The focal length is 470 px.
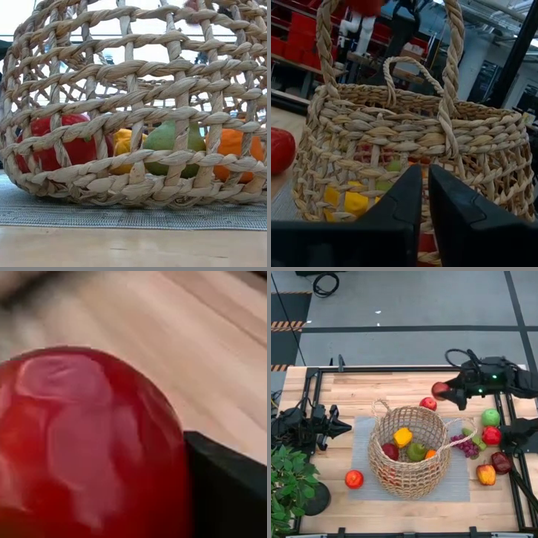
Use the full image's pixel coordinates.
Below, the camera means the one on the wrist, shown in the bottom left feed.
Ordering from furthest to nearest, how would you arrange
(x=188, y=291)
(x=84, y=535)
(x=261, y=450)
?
(x=188, y=291)
(x=261, y=450)
(x=84, y=535)

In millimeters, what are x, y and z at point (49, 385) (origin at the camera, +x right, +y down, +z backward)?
(-16, -4, -90)

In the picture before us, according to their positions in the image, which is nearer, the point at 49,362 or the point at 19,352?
the point at 49,362

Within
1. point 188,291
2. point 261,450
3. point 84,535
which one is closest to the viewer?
point 84,535

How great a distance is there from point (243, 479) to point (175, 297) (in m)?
0.536

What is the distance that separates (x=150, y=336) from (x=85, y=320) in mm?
101

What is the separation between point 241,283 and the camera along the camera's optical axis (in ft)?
1.921

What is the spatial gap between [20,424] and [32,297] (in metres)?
0.643

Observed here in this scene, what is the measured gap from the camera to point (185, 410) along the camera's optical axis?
50.2cm

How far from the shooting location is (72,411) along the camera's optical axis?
3.44 inches

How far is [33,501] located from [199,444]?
0.039 meters

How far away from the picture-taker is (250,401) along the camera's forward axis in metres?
0.489

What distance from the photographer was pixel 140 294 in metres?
0.626

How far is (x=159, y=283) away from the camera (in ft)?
2.063

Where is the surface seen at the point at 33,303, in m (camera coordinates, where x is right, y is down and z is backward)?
(-0.147, -0.150, -0.681)

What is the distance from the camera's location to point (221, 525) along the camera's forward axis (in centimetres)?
9.4

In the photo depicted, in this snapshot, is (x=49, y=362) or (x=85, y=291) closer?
(x=49, y=362)

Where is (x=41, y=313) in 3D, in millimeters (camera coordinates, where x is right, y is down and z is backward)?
(-132, -131, -662)

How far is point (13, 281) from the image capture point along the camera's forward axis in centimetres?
71.3

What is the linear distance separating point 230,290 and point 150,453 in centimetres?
52.4

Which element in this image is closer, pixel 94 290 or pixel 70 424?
pixel 70 424

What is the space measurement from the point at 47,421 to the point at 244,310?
503mm

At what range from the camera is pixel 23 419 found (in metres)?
0.085
